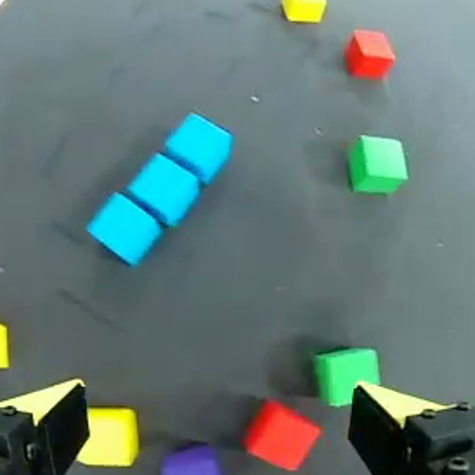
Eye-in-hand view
(1) If the photo were cut vertically halfway between the purple cube at (x=191, y=472) and the green cube at (x=380, y=169), would the purple cube at (x=191, y=472) be on the left or right piece?
Solution: left
(2) Put a dot at the midpoint of the end blue cube at (x=122, y=227) and the green cube at (x=380, y=169): is the green cube at (x=380, y=169) to the dot's right or left?
Solution: right
